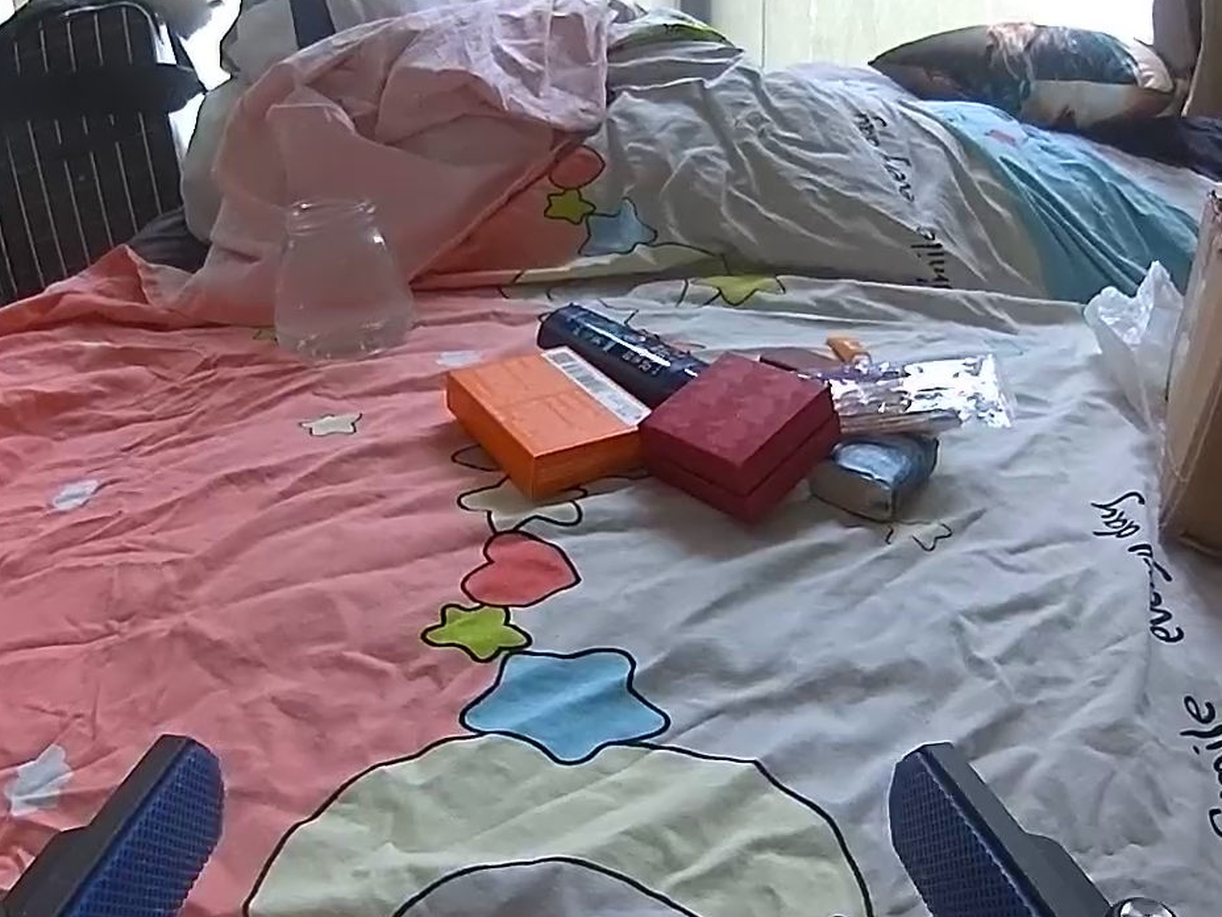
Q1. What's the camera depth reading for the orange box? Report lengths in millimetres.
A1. 391 millimetres

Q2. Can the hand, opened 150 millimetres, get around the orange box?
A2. yes

